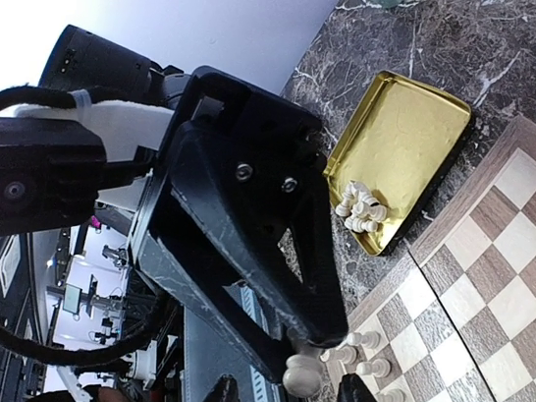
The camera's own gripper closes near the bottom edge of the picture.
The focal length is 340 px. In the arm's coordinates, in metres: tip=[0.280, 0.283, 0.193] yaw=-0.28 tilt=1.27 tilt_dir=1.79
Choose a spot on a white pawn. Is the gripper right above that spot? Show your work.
White pawn: at (380, 368)
Spot straight below the gripper: (293, 390)
Offset right in the image ≈ -0.100 m (measured in the arm's xy plane; from this camera angle, the point appears right of the landing spot)
Offset up in the image ≈ 0.021 m
Image right, in the arm's axes = (cos(yaw), sin(yaw)) = (cos(-0.28), sin(-0.28)) = (0.961, -0.276)
Image up, in the arm's axes = (-sin(yaw), cos(yaw)) = (0.276, 0.961)
Move = offset right × image right + offset up × image up = -0.100 × (0.961, -0.276) + 0.021 × (0.276, 0.961) = (-0.090, 0.048) m
Goal = tip + move = (0.280, 0.283) + (-0.090, 0.048) = (0.190, 0.331) m
Distance to move = √((-0.090)² + 0.048²) = 0.102 m
Lined up (within 0.02 m)? 0.102 ≥ 0.02, so no
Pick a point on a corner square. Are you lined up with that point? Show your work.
Corner square: at (491, 272)
Spot straight below the gripper: (293, 390)
Offset right in the image ≈ 0.006 m
Offset up in the image ≈ 0.067 m
Image right, in the arm's axes = (cos(yaw), sin(yaw)) = (cos(-0.28), sin(-0.28)) = (0.961, -0.276)
Image up, in the arm's axes = (-sin(yaw), cos(yaw)) = (0.276, 0.961)
Move = offset right × image right + offset up × image up = 0.006 × (0.961, -0.276) + 0.067 × (0.276, 0.961) = (0.024, 0.063) m
Goal = tip + move = (0.280, 0.283) + (0.024, 0.063) = (0.304, 0.346) m
Distance to move = √(0.024² + 0.063²) = 0.067 m
Lined up (within 0.02 m)? 0.067 ≥ 0.02, so no
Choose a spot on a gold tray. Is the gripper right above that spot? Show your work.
Gold tray: at (404, 130)
Spot straight below the gripper: (293, 390)
Offset right in the image ≈ -0.046 m (measured in the arm's xy plane; from this camera angle, the point appears right of the landing spot)
Offset up in the image ≈ 0.255 m
Image right, in the arm's axes = (cos(yaw), sin(yaw)) = (cos(-0.28), sin(-0.28)) = (0.961, -0.276)
Image up, in the arm's axes = (-sin(yaw), cos(yaw)) = (0.276, 0.961)
Move = offset right × image right + offset up × image up = -0.046 × (0.961, -0.276) + 0.255 × (0.276, 0.961) = (0.026, 0.258) m
Goal = tip + move = (0.280, 0.283) + (0.026, 0.258) = (0.306, 0.541) m
Distance to move = √(0.026² + 0.258²) = 0.259 m
Lined up (within 0.02 m)? 0.259 ≥ 0.02, so no
